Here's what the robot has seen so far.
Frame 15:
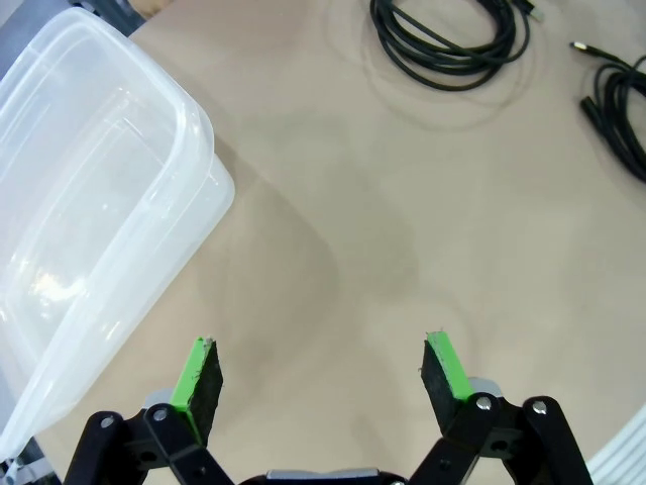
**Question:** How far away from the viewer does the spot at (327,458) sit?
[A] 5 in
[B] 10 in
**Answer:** B

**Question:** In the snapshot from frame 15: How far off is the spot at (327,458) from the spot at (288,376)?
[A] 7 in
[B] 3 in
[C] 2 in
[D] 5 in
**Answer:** B

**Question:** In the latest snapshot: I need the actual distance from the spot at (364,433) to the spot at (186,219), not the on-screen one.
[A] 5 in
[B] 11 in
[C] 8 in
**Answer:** C

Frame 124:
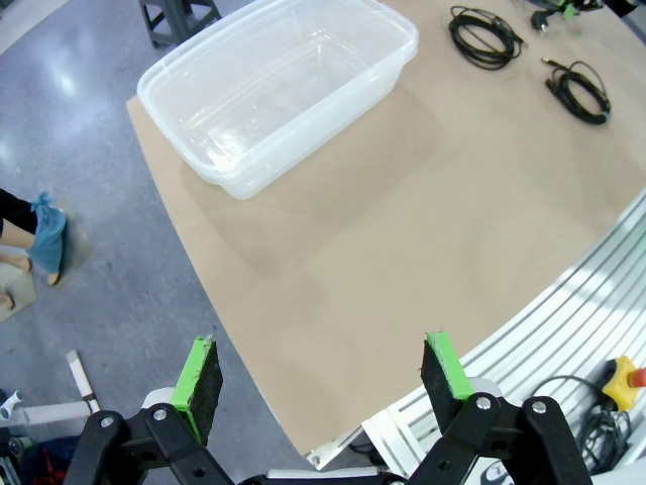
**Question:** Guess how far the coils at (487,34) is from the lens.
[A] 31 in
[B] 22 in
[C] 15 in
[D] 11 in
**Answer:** B

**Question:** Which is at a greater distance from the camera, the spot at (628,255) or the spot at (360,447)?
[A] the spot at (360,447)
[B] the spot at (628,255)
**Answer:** A

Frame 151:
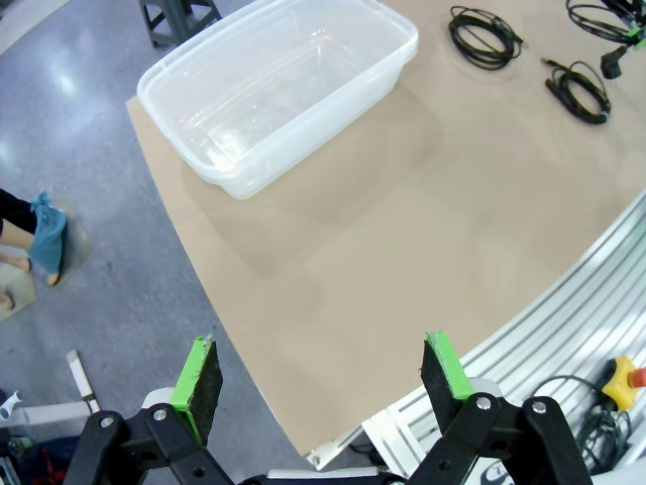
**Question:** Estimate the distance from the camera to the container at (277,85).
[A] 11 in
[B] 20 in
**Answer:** B

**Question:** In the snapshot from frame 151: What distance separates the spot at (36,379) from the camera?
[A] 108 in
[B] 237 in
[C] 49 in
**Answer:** C

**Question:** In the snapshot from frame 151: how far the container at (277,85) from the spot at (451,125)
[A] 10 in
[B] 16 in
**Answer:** A

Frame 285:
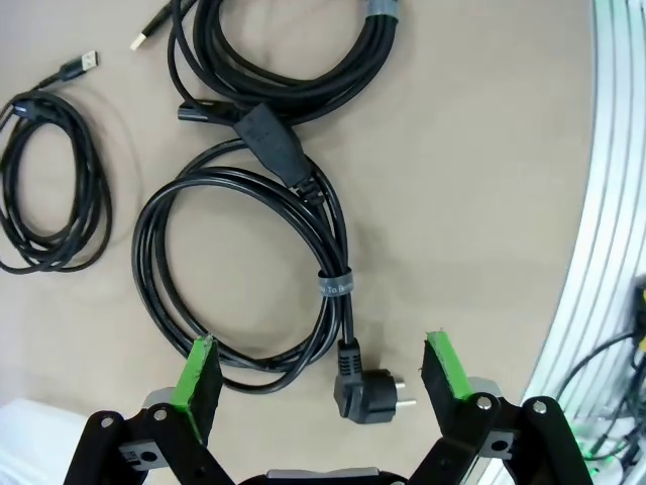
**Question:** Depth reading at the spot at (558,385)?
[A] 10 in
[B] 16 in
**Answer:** B

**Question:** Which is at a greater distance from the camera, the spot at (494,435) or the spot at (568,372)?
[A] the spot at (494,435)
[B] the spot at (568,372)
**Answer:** B

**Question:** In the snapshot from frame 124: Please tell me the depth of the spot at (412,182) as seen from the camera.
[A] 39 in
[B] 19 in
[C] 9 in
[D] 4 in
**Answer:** B

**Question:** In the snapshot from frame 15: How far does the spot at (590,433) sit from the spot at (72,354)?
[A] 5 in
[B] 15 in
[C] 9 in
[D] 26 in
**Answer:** B

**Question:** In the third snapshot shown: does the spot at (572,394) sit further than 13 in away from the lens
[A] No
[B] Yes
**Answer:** B

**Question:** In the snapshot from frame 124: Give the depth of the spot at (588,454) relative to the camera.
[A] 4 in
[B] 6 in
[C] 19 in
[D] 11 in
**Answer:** C

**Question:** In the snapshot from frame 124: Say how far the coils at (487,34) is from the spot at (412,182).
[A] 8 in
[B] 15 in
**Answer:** B

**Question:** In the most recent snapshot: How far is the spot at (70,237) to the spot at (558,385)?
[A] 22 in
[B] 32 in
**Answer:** A

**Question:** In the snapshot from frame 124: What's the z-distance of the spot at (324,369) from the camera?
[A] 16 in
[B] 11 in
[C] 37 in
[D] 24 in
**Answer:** A

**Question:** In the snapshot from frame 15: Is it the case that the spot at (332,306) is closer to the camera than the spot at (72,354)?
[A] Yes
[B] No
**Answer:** B

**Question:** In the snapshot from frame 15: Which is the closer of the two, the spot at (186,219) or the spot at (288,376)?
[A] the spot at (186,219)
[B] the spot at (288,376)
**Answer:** A

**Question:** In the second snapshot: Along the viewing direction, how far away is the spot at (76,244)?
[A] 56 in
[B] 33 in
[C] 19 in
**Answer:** A

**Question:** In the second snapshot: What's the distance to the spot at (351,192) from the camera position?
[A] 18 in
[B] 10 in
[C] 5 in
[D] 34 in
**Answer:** A

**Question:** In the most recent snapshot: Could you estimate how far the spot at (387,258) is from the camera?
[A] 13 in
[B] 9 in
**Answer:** B

